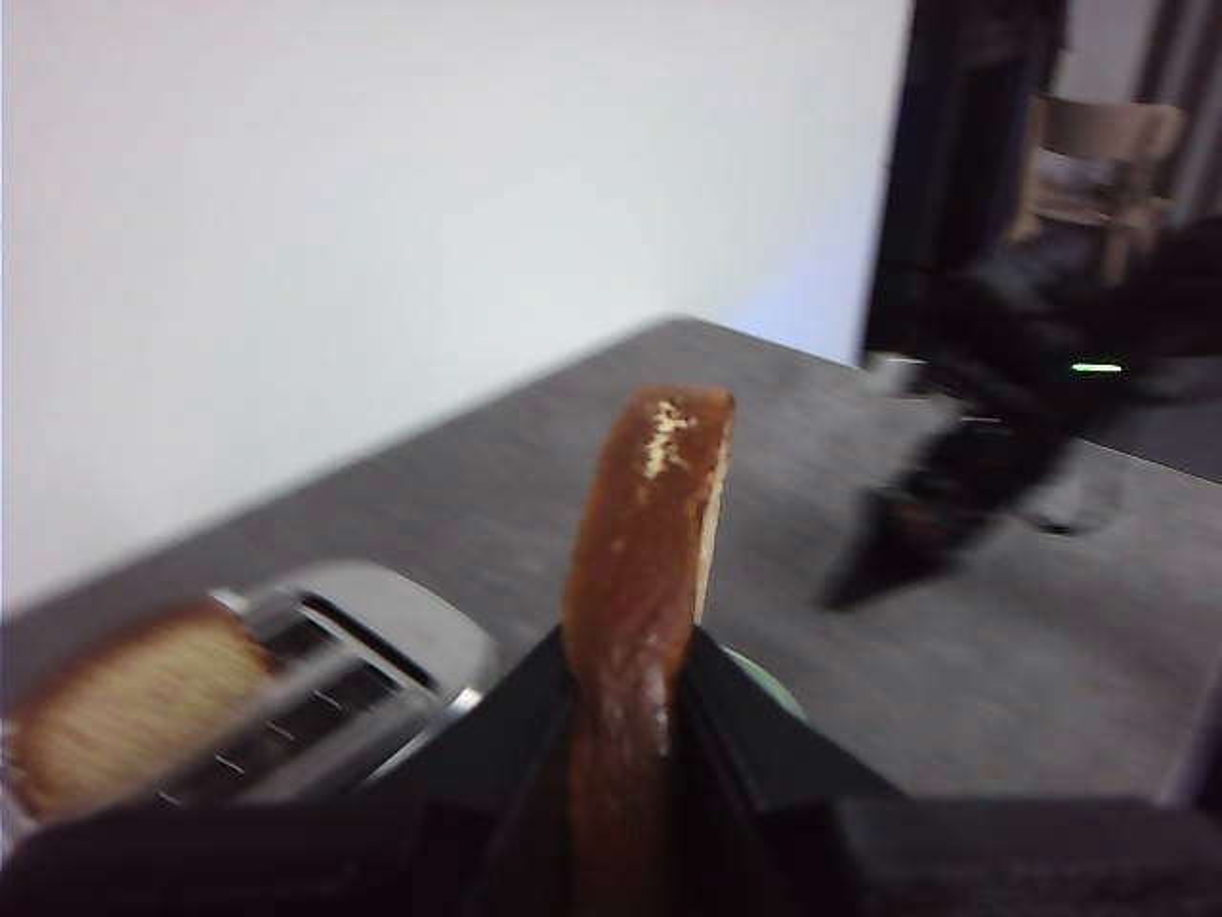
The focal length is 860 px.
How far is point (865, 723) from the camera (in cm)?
62.6
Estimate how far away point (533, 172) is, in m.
0.983
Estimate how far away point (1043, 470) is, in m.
0.515
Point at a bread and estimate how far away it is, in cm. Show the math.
Position in the image: (646, 572)
Endpoints: (564, 641), (683, 657)
Apparent span = √((683 - 564)² + (657 - 641)²) = 120 px
True span ≈ 1.4 cm
Distance = focal length × true span / apparent span = 860 × 1.4 / 120 = 10.0 cm
